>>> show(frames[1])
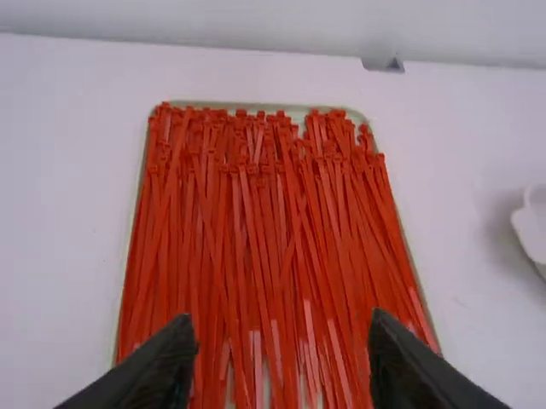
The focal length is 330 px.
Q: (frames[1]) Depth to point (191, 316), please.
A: The depth of point (191, 316) is 10.4in.
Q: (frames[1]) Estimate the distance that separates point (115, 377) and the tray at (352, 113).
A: In the real scene, point (115, 377) and the tray at (352, 113) are separated by 16.2in, point to point.
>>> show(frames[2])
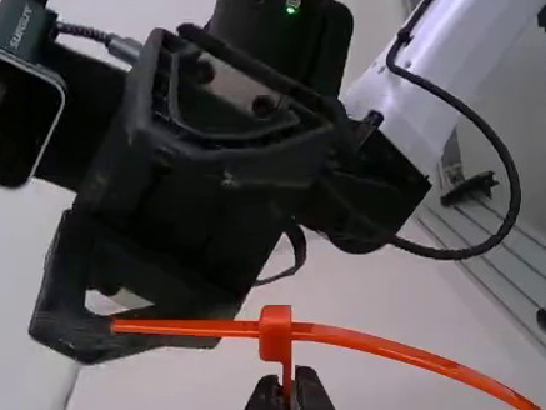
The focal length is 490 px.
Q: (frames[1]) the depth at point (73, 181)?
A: The distance between the lens and point (73, 181) is 12.7in.
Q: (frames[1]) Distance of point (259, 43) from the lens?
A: The range from the camera to point (259, 43) is 19.5in.
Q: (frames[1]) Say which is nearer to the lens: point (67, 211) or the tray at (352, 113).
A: The nearer to the camera, of point (67, 211) and the tray at (352, 113), is point (67, 211).
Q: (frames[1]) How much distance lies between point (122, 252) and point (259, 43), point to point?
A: Point (122, 252) and point (259, 43) are 14.5in apart.
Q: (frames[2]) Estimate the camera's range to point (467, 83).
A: The distance between the camera and point (467, 83) comes out to 11.4in.
